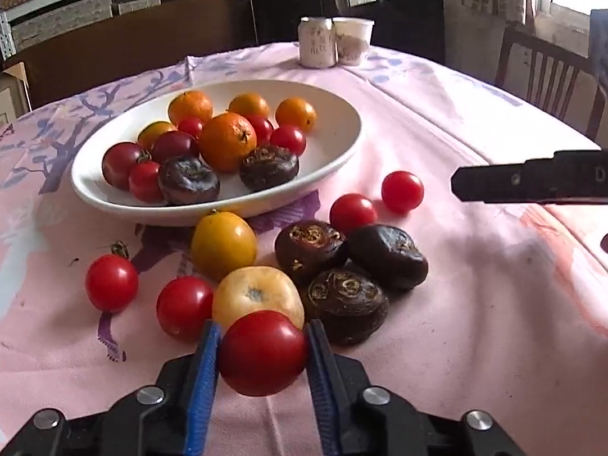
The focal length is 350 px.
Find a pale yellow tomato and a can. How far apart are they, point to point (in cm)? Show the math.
Pale yellow tomato: at (258, 295), depth ≈ 15.0 cm
Can: at (316, 42), depth ≈ 51.0 cm
Offset in the image plane ≈ 37.9 cm
Depth offset = 51.0 − 15.0 = 36.0 cm
Total distance = √(offset in the image plane² + depth offset²) = √(37.9² + 36.0²) = 52.3 cm
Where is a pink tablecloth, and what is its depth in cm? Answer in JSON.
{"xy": [462, 365], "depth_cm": 13.8}
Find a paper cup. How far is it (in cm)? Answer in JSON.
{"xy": [353, 40], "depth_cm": 51.0}
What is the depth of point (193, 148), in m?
0.255
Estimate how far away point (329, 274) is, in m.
0.169
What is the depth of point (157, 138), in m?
0.255
